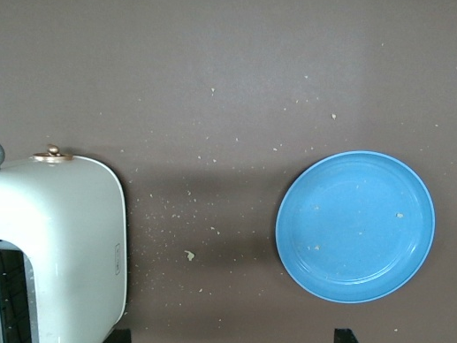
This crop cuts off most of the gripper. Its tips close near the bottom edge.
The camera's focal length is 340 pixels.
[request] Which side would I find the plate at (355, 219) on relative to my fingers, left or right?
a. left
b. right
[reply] b
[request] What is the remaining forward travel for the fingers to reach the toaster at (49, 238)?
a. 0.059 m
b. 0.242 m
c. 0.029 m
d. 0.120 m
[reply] d
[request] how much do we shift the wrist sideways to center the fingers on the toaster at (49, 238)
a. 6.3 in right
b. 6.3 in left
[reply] b
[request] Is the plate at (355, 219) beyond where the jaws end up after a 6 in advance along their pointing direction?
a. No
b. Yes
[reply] b
